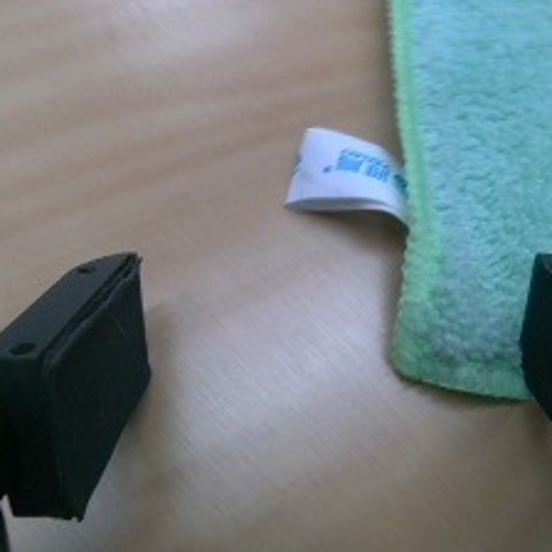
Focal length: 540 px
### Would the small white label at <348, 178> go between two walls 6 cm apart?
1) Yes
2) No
1)

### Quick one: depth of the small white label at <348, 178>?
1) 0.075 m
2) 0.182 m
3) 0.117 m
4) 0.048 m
3)

